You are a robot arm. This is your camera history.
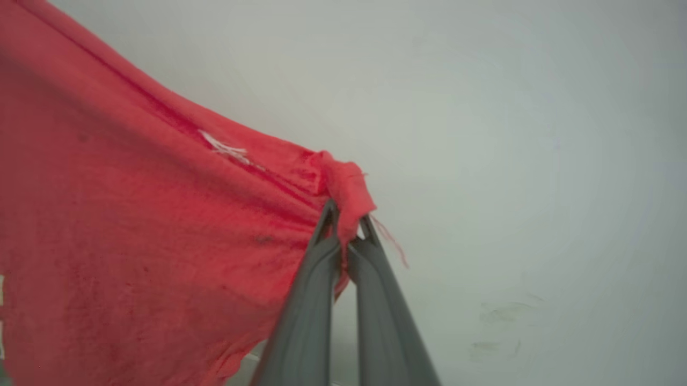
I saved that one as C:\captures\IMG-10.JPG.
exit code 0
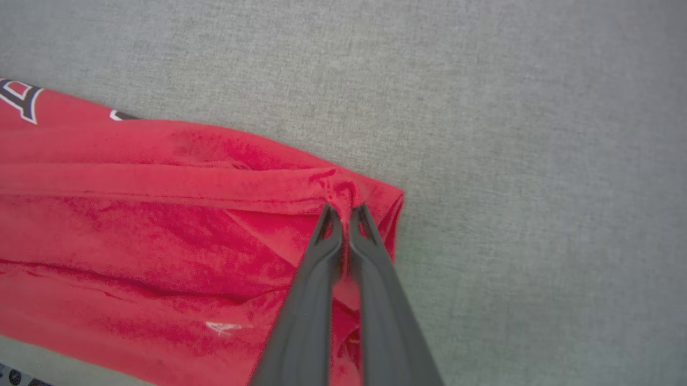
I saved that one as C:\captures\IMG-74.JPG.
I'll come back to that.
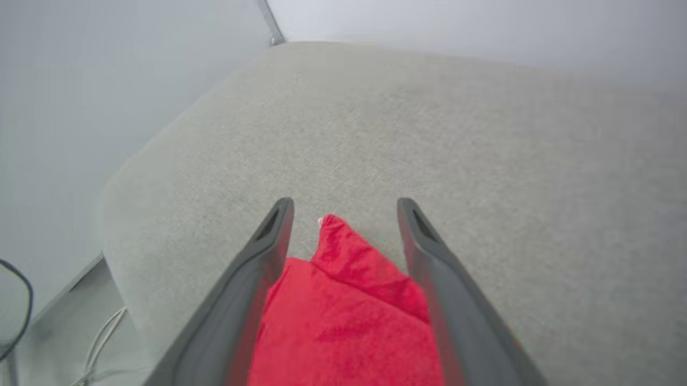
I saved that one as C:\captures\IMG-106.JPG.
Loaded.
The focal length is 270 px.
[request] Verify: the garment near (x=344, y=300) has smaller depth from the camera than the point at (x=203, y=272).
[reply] yes
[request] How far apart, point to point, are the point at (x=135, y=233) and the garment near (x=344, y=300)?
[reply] around 31.1 centimetres
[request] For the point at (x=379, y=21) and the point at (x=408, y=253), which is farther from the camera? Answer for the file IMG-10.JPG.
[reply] the point at (x=408, y=253)
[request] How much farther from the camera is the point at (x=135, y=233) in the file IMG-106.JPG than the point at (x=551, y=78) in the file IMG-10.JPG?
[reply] 4.5 centimetres
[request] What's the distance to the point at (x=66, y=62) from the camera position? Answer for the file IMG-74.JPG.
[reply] around 16.7 centimetres
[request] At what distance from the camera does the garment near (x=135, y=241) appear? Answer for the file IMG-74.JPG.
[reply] around 14.7 centimetres
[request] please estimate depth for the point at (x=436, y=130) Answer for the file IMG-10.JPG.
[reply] around 32.5 centimetres
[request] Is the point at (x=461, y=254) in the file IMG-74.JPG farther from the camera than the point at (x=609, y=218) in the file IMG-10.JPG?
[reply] no
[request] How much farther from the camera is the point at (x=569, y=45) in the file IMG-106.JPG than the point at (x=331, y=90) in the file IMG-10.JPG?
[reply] 8.1 centimetres
